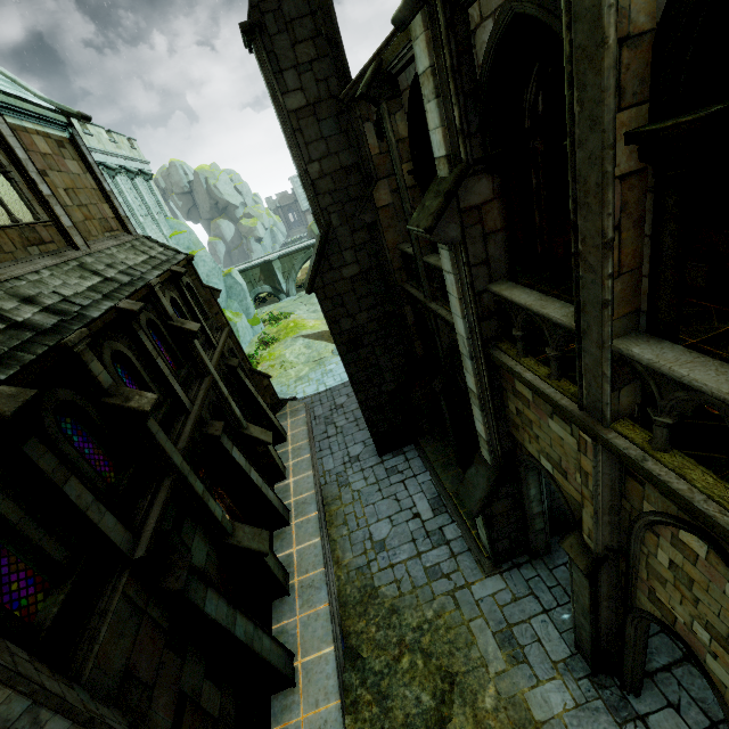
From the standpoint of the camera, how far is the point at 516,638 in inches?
340

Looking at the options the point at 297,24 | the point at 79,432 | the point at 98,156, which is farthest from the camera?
the point at 98,156

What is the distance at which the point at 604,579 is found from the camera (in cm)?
603

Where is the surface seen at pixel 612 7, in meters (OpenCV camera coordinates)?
(1.83, -2.64, 2.70)

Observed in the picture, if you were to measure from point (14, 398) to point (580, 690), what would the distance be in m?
11.6

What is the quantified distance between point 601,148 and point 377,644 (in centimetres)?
1118

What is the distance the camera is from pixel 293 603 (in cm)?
1073

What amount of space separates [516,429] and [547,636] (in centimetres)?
514

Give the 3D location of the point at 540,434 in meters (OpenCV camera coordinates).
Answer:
(3.20, 1.27, 6.63)

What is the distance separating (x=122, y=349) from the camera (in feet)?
29.3

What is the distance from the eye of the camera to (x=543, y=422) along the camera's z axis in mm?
6320

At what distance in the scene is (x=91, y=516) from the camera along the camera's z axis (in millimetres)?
5992

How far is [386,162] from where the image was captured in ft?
34.6

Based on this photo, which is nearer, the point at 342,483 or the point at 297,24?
the point at 297,24

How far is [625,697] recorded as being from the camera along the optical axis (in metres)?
7.28

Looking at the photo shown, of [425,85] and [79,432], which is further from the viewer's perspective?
[79,432]

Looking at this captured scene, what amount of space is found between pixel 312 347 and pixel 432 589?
750 inches

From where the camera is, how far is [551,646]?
8312 millimetres

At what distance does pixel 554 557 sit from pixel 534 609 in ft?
5.02

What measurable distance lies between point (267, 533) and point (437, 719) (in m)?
5.84

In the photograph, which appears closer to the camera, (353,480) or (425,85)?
(425,85)

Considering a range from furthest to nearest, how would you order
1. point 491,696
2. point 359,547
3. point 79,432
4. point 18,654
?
point 359,547, point 491,696, point 79,432, point 18,654

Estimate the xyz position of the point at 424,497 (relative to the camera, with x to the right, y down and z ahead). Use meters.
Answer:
(2.11, 4.68, 12.86)
